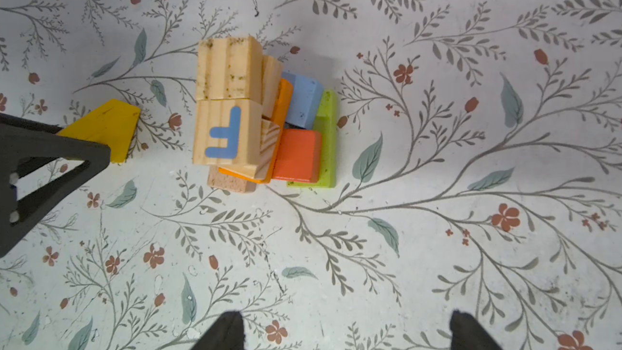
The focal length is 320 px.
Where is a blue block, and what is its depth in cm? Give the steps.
Pixel: (304, 99)
Edges: (292, 124), (304, 76)
Apparent size = √((304 - 292)² + (124 - 76)²) = 49 px
Actual size ≈ 2.9 cm
Depth = focal length · actual size / apparent size = 320 · 2.9 / 49 = 18.9 cm
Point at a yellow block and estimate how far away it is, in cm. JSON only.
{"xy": [107, 128], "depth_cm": 23.8}
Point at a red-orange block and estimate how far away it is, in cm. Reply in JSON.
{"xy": [295, 155], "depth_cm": 19.3}
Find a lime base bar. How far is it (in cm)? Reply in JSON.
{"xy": [327, 136], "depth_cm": 20.7}
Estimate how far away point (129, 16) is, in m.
0.26
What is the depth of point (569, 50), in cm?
20.0
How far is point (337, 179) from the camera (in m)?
0.22
